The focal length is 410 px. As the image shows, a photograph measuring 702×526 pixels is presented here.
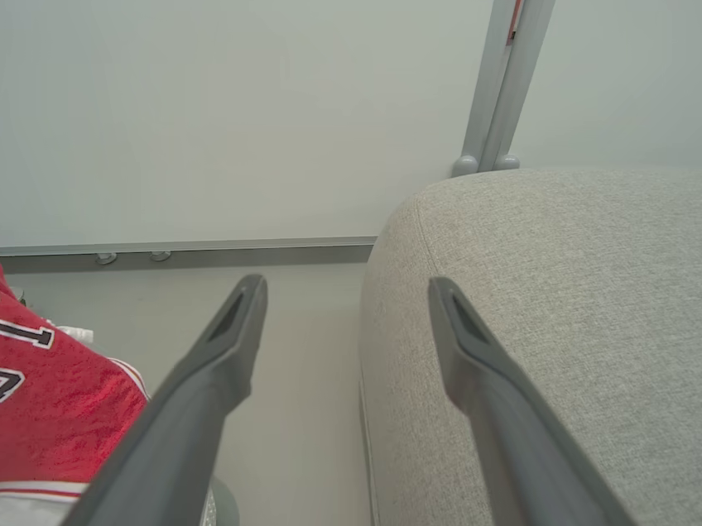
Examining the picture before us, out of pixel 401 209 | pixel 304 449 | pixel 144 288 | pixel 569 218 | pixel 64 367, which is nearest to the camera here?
pixel 64 367

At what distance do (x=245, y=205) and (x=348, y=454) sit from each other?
1.384 feet

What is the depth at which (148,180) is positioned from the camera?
0.638 m

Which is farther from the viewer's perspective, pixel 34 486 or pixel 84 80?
pixel 84 80

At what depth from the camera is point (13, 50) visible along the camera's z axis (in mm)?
496

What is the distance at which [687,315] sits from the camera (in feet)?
0.776

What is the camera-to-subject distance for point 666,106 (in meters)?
0.640

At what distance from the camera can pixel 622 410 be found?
201mm

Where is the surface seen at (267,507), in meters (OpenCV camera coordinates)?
(-0.098, 0.288, 0.474)

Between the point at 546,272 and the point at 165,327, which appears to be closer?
the point at 546,272

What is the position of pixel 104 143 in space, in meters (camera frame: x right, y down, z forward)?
(-0.375, -0.183, 0.591)

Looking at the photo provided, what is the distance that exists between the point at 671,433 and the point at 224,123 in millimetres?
601

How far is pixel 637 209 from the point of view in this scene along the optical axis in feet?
1.056

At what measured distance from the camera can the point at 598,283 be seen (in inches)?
10.35

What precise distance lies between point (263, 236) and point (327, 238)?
0.117m

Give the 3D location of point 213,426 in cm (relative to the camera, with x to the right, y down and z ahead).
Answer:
(-2.6, 3.1, 7.6)

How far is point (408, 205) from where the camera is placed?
40.2cm

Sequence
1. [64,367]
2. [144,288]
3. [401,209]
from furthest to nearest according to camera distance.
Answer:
[144,288] > [401,209] > [64,367]

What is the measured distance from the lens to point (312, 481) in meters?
0.497

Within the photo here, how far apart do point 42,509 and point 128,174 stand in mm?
499

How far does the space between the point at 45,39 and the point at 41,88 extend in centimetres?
7.1
